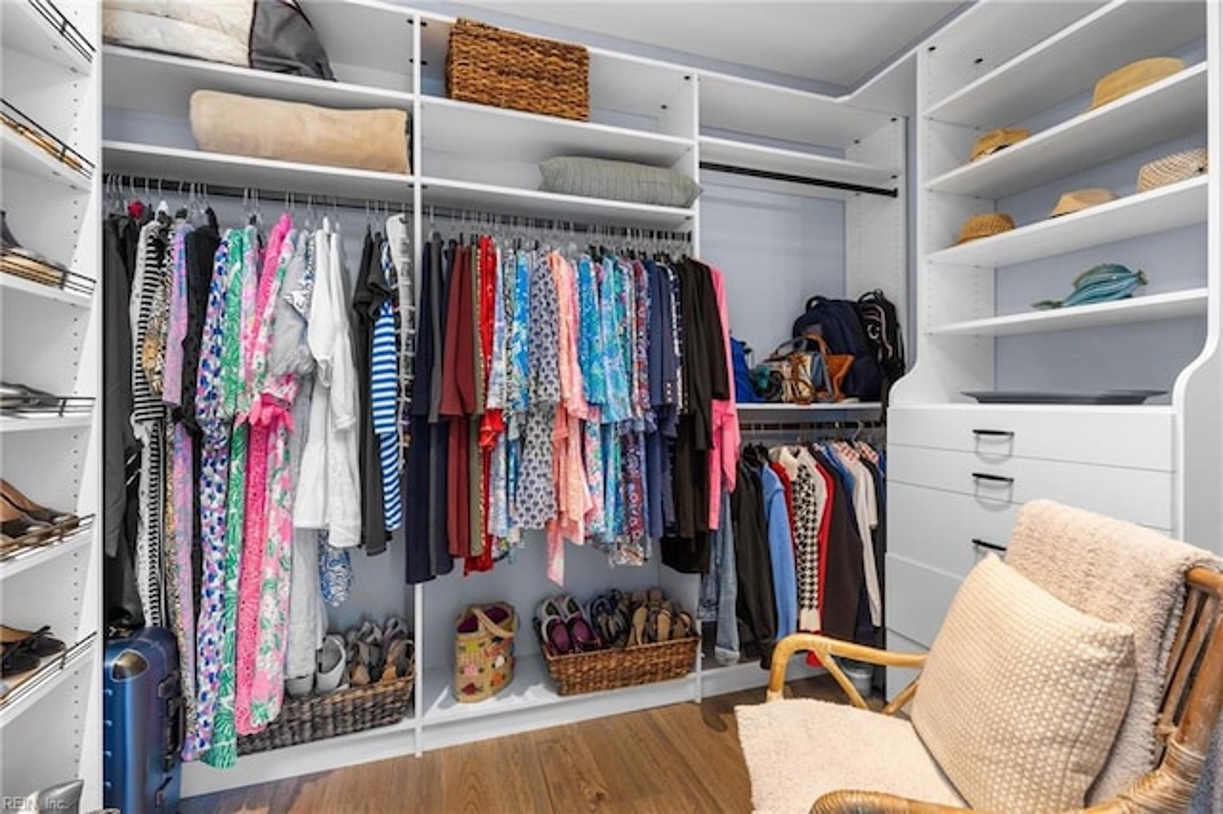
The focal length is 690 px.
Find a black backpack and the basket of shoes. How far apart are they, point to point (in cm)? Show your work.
Black backpack: pixel (883, 335), depth ≈ 256.1 cm
Basket of shoes: pixel (346, 688), depth ≈ 193.9 cm
Difference across the image ≈ 204.5 cm
Depth difference = 256.1 − 193.9 = 62.2 cm
Straight-line distance = √(difference across the image² + depth difference²) = √(204.5² + 62.2²) = 213.8 cm
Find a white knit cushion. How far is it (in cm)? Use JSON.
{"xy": [1021, 692], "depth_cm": 116.9}
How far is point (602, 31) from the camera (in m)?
2.46
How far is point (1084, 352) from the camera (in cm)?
202.2
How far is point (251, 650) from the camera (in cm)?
176.0
